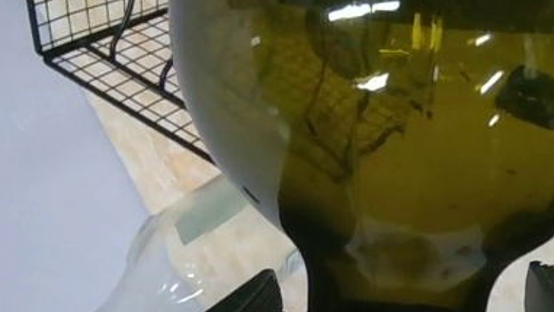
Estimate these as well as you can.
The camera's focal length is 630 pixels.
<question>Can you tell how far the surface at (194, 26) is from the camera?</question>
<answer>8.9 cm.</answer>
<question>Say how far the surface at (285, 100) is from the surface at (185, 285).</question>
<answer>33.1 cm.</answer>
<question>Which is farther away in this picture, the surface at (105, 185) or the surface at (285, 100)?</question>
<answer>The surface at (105, 185).</answer>
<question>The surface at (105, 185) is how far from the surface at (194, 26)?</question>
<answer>61.7 cm.</answer>
